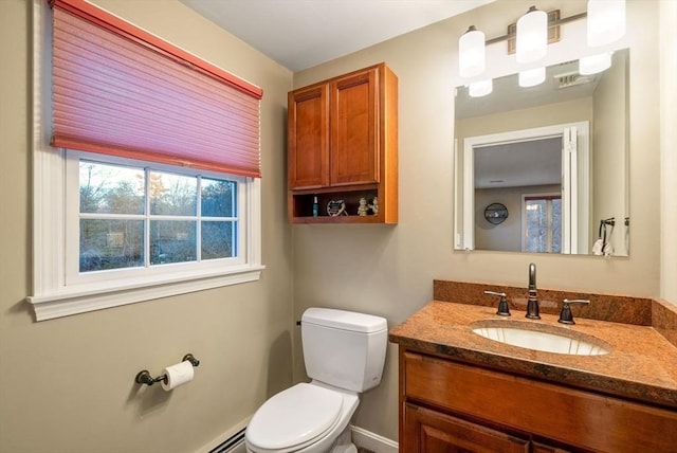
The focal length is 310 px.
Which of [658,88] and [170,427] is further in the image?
[170,427]

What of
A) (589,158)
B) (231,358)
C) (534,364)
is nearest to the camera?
(534,364)

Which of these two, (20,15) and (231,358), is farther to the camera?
(231,358)

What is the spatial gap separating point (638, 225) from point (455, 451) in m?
1.10

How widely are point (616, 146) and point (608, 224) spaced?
32cm

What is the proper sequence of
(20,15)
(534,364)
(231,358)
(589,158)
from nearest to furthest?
(534,364)
(20,15)
(589,158)
(231,358)

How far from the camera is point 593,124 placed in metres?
1.27

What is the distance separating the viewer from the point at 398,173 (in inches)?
67.2

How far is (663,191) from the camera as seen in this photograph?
1.14m

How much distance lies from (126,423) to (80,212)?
2.93 ft

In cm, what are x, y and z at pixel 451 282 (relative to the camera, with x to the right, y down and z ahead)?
(57, 28, 154)

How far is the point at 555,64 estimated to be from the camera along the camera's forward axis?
1333 millimetres

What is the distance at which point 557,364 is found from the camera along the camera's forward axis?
834mm

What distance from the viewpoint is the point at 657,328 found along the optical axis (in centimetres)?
110

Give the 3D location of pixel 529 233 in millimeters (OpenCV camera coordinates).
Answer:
(865, 31, 1382)

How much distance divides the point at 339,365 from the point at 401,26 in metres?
1.86

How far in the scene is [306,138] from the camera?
70.9 inches

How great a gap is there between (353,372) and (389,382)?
0.29m

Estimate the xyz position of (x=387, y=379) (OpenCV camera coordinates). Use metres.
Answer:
(0.28, 0.88, 1.75)

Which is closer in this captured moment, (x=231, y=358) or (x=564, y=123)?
(x=564, y=123)

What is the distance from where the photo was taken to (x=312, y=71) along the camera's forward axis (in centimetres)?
206

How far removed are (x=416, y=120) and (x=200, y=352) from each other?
1664mm

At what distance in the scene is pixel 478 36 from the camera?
141 cm
